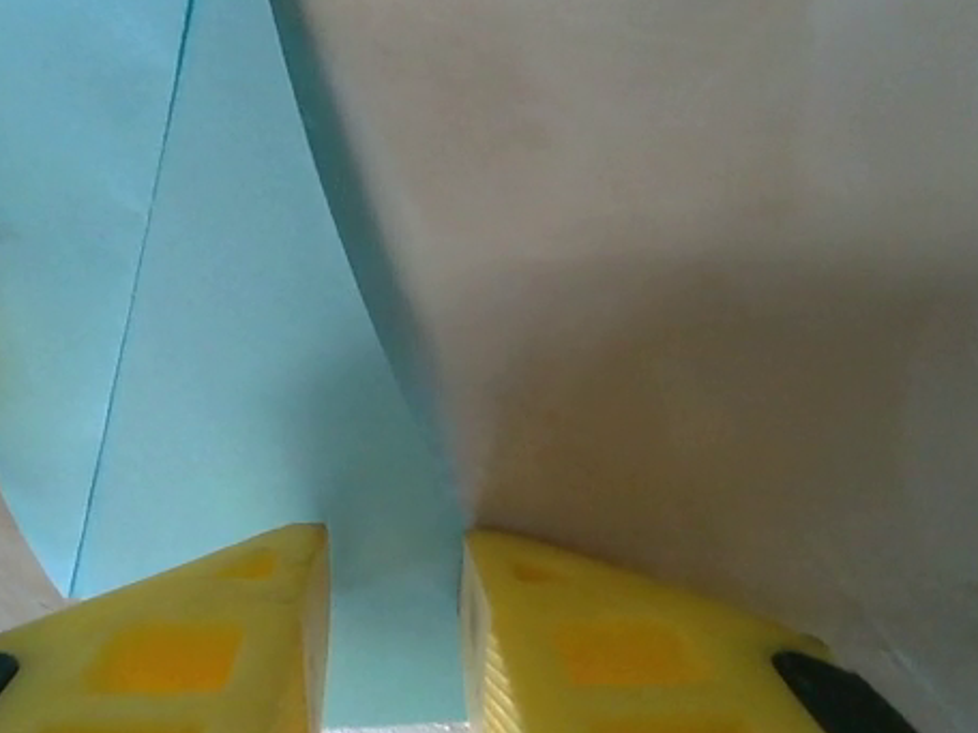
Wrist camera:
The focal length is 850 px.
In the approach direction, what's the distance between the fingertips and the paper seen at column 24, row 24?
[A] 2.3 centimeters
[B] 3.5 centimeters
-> A
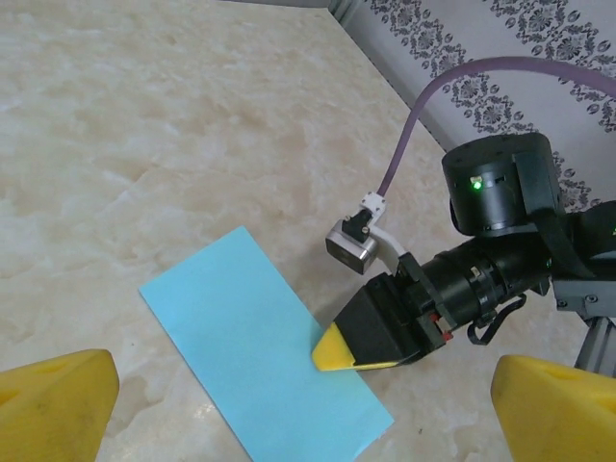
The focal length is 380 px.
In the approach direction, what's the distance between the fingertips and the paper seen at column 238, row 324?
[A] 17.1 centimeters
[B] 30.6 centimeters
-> A
